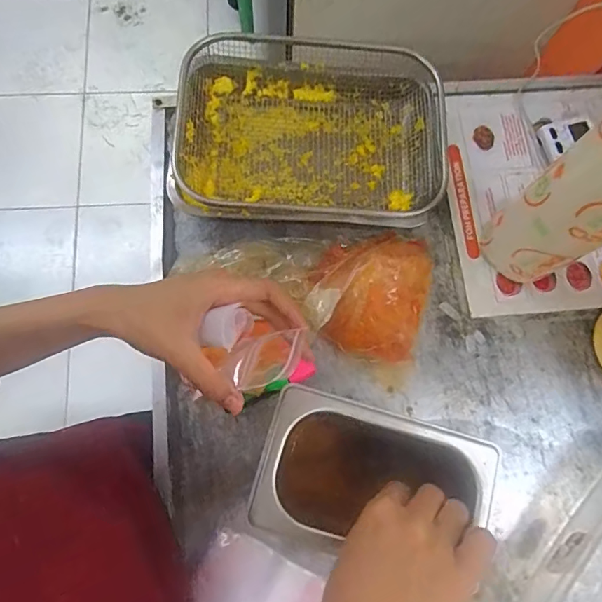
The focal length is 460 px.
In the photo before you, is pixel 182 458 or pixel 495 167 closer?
pixel 182 458

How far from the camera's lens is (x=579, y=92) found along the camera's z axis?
2.008 feet

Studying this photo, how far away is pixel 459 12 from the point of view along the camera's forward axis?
738mm

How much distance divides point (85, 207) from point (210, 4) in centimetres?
80.1

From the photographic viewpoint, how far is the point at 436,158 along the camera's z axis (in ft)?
1.705

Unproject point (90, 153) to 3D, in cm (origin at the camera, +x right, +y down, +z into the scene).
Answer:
(-65.8, -46.1, 144.4)

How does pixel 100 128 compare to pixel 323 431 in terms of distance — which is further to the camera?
pixel 100 128

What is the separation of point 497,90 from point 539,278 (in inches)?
10.09

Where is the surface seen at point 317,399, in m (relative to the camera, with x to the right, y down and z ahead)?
(0.013, 0.078, 0.364)

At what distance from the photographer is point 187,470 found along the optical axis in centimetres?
47.3

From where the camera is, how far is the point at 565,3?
746 millimetres

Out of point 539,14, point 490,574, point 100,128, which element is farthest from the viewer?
point 100,128

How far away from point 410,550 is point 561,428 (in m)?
0.324

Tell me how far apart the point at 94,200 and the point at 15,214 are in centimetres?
24.4

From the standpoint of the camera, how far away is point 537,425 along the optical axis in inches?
19.87

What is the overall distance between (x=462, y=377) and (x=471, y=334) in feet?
0.166

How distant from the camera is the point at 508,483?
1.616ft

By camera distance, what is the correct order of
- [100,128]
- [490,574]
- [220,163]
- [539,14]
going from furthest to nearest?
1. [100,128]
2. [539,14]
3. [220,163]
4. [490,574]

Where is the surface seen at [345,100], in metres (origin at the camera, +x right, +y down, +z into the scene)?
(0.054, -0.245, 0.569)

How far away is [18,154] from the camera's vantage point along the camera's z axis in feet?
5.024

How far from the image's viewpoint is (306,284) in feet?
1.671

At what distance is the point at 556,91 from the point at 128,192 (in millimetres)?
1150
